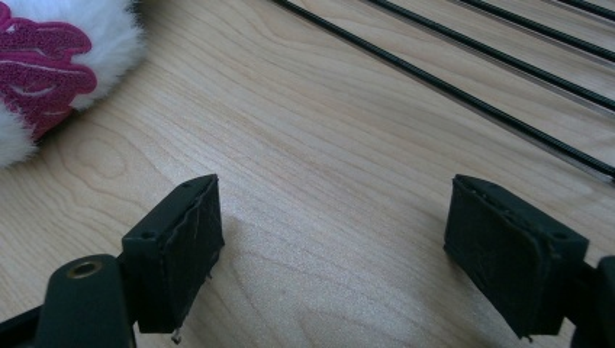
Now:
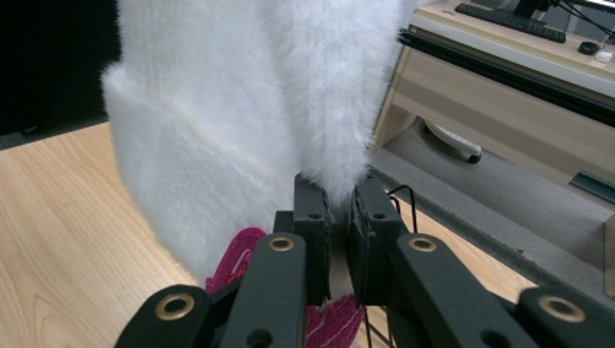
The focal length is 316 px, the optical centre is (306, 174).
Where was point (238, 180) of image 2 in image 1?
out of view
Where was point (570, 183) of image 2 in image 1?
out of view
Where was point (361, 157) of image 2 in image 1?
moved
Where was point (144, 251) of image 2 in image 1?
out of view
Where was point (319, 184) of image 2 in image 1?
moved
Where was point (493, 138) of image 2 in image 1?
out of view
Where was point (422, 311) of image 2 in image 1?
on the gripper
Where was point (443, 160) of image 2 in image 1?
out of view
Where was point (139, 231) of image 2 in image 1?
out of view
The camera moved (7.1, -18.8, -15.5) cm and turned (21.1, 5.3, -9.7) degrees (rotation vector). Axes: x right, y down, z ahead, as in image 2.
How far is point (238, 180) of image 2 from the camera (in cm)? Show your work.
In image 1: out of view, so can't triangulate
Estimated depth ≈ 14.2 cm
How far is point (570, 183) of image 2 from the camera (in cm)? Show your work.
In image 1: out of view, so can't triangulate
Estimated depth ≈ 116.9 cm
